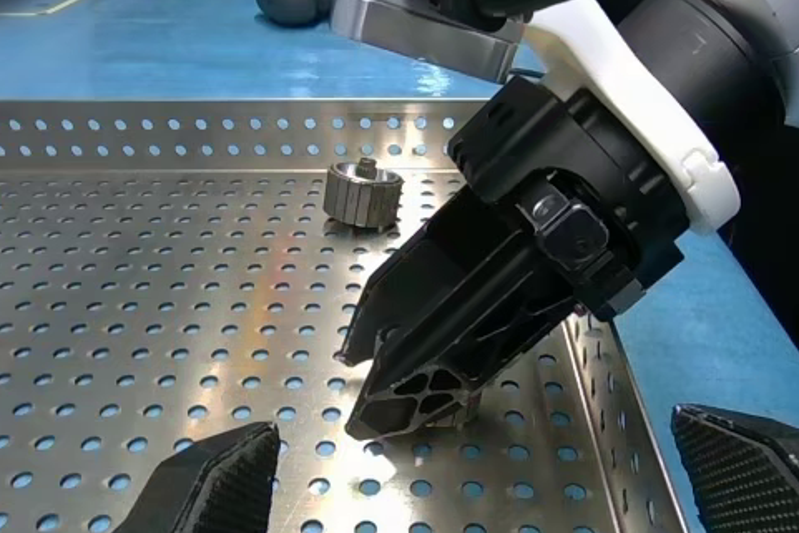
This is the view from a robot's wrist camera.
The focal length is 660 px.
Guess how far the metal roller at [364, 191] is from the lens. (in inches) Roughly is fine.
About 12 in
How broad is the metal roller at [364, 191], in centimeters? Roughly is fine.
About 4 cm
